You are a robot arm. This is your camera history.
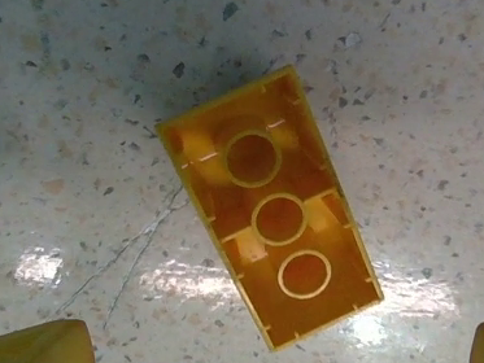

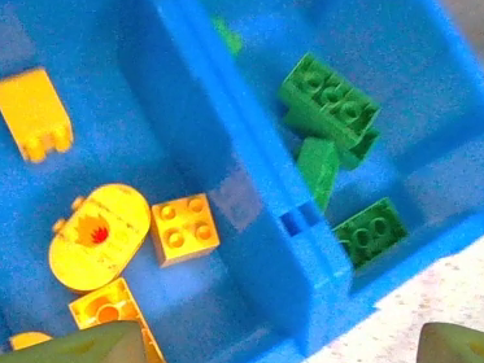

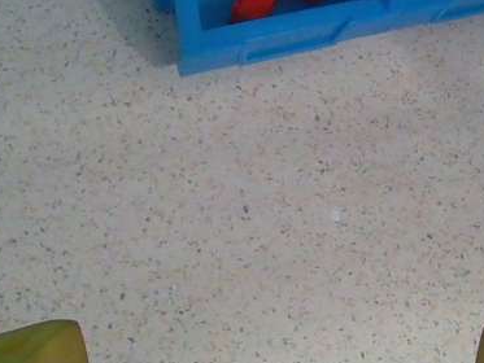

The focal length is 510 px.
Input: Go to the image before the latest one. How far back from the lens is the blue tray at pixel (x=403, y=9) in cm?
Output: 31 cm
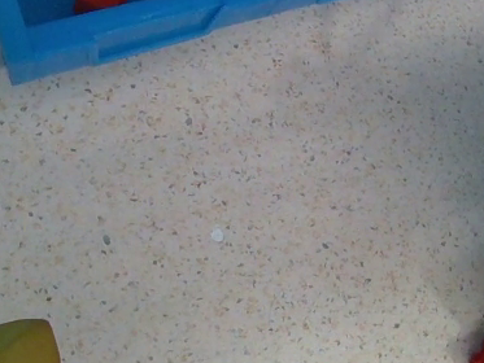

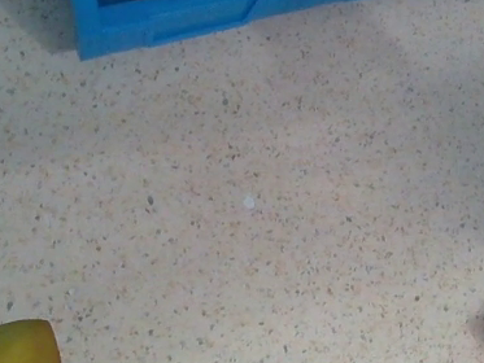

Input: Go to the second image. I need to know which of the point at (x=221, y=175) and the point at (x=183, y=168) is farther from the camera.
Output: the point at (x=183, y=168)
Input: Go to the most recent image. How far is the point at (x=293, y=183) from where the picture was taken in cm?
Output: 35 cm
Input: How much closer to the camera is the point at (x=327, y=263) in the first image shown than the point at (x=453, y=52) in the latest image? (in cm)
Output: 30 cm
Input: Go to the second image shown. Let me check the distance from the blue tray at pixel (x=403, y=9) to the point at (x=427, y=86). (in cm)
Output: 5 cm
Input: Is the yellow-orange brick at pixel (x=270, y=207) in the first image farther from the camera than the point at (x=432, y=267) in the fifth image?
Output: no
